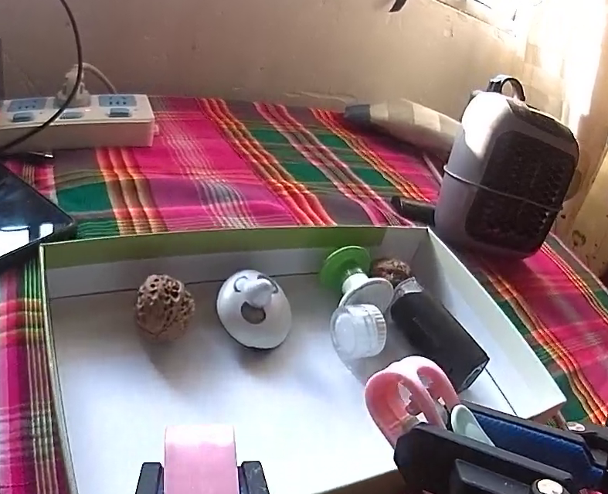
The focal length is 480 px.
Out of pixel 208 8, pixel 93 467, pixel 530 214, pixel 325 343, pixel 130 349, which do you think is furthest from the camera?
pixel 208 8

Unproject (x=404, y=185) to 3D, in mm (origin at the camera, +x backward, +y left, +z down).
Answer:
(-472, -102, -64)

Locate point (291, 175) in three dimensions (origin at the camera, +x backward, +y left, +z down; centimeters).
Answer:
(-41.0, 0.9, -6.1)

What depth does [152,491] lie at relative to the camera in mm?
90

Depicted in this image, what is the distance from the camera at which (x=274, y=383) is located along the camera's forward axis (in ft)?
0.706

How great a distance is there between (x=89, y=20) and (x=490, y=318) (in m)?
0.482

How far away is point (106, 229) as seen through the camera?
0.907 ft

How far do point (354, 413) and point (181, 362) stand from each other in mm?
85

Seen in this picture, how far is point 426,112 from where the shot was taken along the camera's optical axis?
1.808ft

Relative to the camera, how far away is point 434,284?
0.313m

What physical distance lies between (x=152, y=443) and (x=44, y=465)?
0.148ft

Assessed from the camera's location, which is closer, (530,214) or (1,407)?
(1,407)

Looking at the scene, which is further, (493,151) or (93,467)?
(493,151)

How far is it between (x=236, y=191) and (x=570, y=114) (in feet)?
1.482

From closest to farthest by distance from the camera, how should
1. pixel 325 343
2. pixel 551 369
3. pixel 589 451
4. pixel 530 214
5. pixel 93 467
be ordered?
pixel 589 451, pixel 93 467, pixel 325 343, pixel 551 369, pixel 530 214

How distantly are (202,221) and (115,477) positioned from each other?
7.42 inches

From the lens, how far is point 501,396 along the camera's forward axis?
0.256m

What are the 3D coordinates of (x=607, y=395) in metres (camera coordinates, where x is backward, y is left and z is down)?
(-0.303, -0.242, 0.094)

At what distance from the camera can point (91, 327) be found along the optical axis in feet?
0.684

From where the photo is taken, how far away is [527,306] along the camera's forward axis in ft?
1.169

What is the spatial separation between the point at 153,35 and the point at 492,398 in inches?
19.28

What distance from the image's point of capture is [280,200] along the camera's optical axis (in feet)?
1.196

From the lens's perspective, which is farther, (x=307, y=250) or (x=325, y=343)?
(x=307, y=250)
